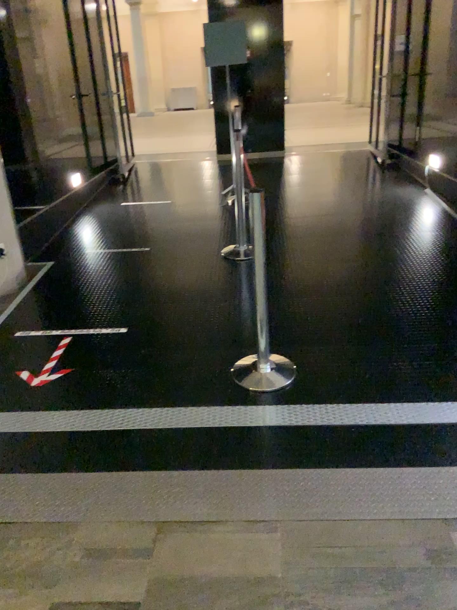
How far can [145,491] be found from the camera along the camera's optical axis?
206cm

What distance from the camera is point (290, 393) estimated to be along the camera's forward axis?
8.44ft

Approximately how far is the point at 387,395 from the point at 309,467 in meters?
0.64

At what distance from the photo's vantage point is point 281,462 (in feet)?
7.07

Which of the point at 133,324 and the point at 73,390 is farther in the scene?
the point at 133,324

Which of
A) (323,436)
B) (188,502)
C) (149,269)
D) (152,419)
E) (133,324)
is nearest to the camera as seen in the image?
(188,502)

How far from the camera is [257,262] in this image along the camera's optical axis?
246 centimetres

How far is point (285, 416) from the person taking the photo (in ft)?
7.89

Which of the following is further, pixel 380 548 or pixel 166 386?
pixel 166 386

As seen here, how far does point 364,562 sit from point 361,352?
1.34 metres

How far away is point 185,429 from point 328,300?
1517mm

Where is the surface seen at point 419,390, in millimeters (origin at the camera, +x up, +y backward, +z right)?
(-461, -2523, 956)

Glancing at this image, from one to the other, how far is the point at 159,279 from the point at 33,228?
4.06ft

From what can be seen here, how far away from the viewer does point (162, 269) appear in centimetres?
413

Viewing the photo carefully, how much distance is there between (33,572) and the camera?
1753 mm

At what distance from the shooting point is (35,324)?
11.5 feet

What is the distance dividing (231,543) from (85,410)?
1083 mm

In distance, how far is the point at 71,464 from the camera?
2.21 metres

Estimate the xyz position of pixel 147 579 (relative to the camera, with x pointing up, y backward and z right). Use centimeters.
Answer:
(-94, -169, -27)

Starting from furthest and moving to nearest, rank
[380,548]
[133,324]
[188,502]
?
[133,324]
[188,502]
[380,548]

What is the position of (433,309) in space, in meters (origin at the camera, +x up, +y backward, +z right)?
(-0.07, -3.23, 1.32)

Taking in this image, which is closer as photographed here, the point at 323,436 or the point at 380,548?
the point at 380,548

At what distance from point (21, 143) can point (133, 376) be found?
2513mm
